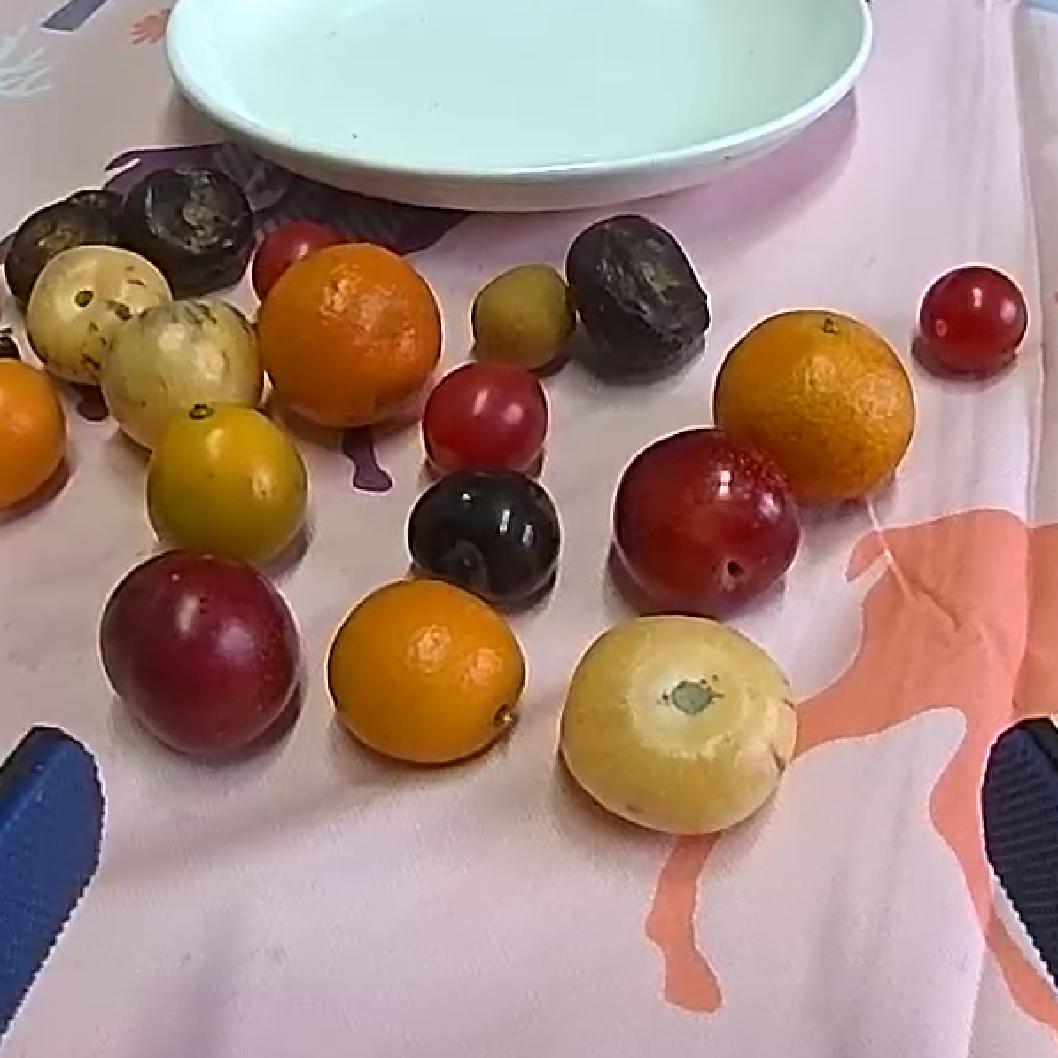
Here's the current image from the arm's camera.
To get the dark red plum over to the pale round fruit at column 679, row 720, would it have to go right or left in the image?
right
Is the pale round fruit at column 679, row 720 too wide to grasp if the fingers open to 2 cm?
Yes.
